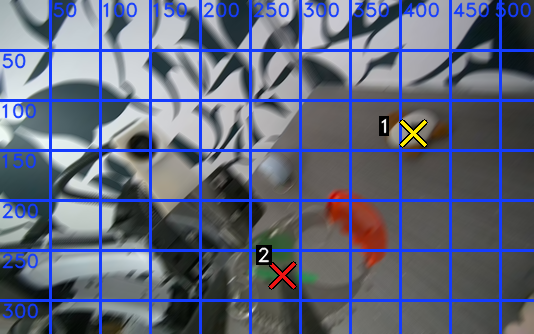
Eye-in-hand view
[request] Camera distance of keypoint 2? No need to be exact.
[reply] 85 mm.
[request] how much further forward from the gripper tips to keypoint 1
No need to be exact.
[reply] 277 mm.
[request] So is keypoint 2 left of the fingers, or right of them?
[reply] Right.
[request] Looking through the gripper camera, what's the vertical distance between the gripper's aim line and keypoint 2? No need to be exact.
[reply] 8 mm up.
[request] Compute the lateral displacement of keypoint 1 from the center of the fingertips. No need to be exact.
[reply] 303 mm right.
